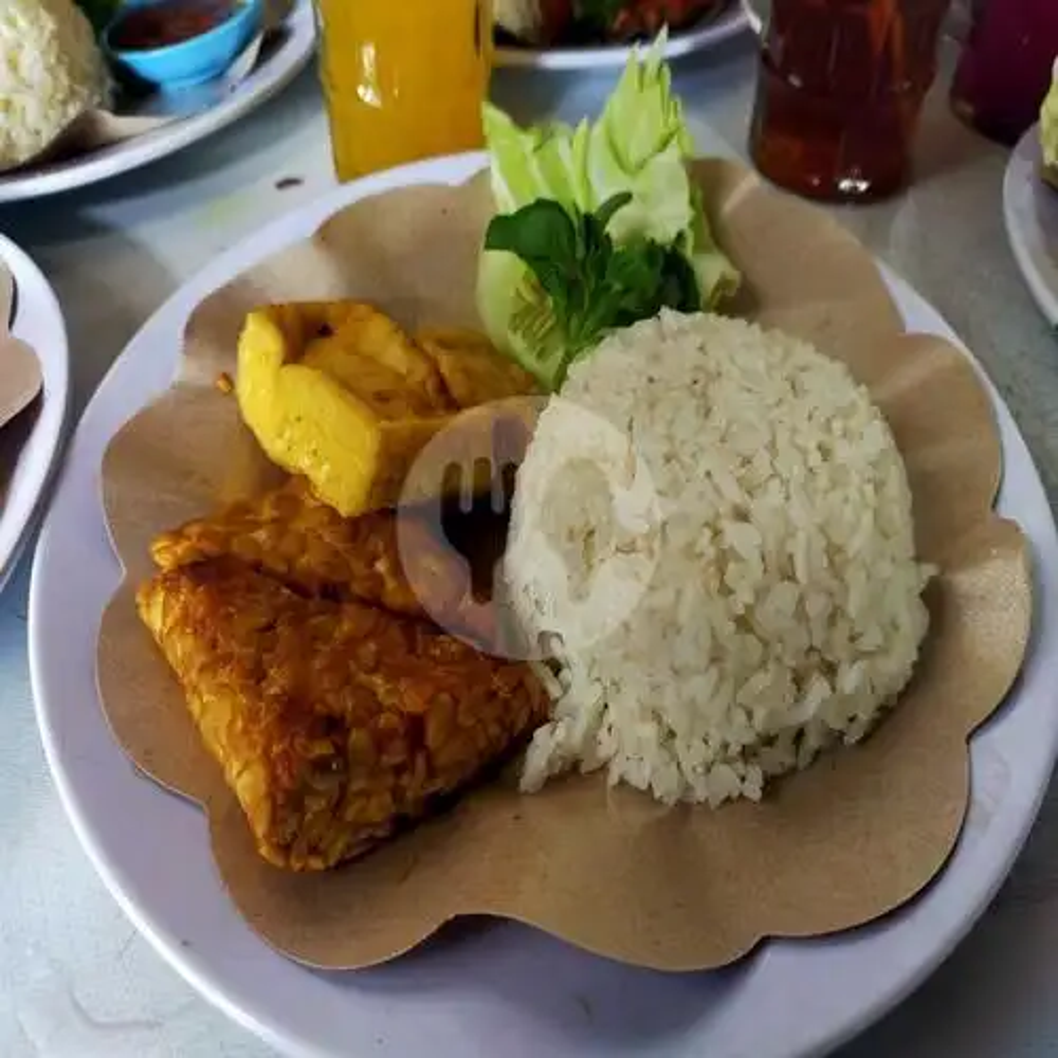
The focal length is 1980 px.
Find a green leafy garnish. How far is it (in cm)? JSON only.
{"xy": [585, 191], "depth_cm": 51.1}
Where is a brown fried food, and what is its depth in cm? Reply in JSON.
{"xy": [329, 707], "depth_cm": 39.3}
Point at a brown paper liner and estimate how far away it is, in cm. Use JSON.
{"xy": [582, 822], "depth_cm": 40.1}
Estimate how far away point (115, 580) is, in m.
0.435
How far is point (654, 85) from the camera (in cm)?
50.8
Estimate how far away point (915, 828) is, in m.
0.389
